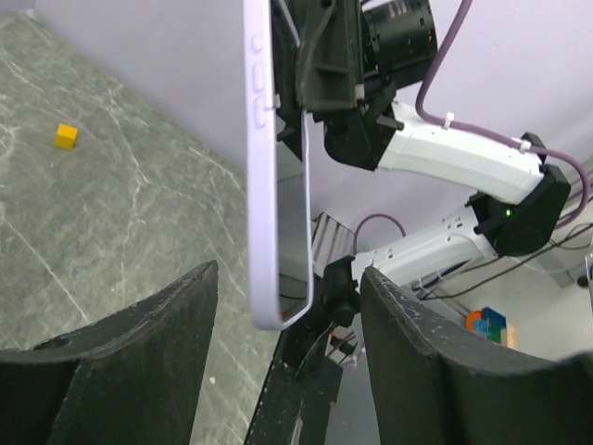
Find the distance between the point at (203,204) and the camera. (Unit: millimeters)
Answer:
728 mm
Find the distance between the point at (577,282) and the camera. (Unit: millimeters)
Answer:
784 mm
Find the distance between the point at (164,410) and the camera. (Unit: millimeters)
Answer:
94 mm
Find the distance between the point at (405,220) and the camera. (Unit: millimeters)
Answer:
883 mm
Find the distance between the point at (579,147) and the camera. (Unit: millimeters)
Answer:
735 mm
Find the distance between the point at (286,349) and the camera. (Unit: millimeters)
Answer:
640 mm
